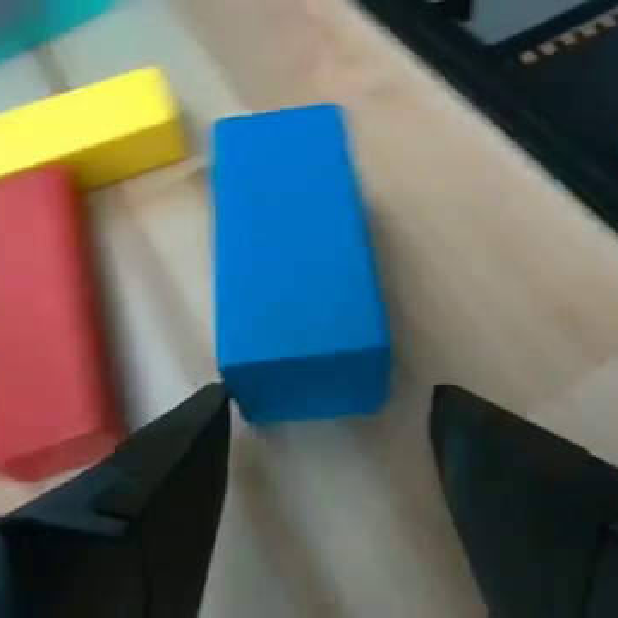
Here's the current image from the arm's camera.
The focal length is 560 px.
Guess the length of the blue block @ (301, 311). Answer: 6.7 cm
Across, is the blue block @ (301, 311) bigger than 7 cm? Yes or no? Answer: no
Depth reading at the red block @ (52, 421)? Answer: 10.7 cm
